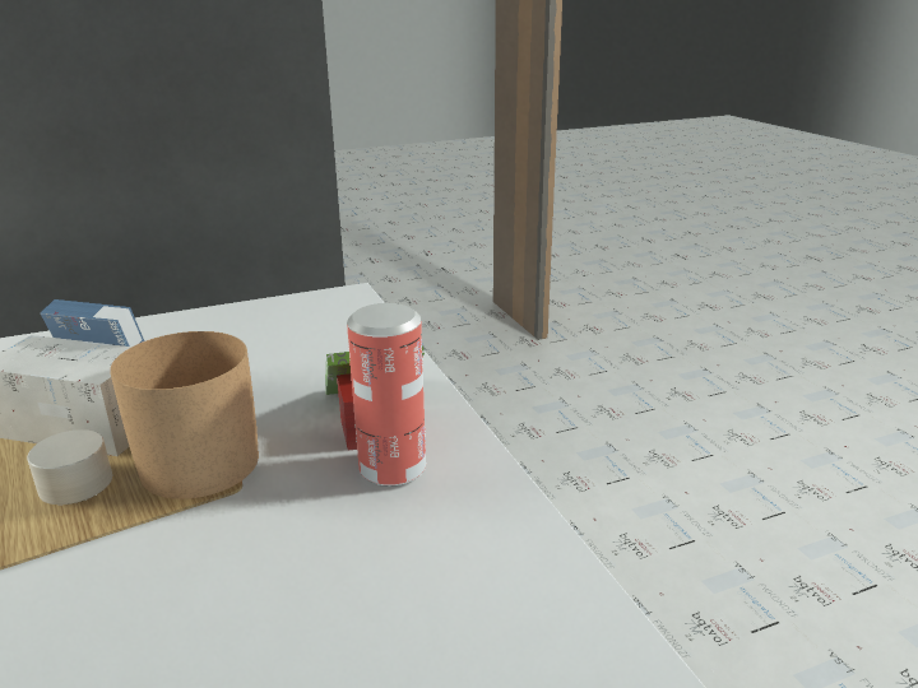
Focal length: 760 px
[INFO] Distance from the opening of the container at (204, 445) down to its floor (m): 0.088 m
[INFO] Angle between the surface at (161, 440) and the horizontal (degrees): 88°
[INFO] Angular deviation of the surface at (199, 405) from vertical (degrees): 1°
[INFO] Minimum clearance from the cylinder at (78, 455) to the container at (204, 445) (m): 0.018 m
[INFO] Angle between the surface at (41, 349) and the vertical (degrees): 90°
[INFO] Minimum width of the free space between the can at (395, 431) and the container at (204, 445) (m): 0.080 m
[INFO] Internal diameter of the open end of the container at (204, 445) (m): 0.095 m
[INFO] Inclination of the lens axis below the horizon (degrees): 26°
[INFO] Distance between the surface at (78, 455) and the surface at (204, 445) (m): 0.098 m
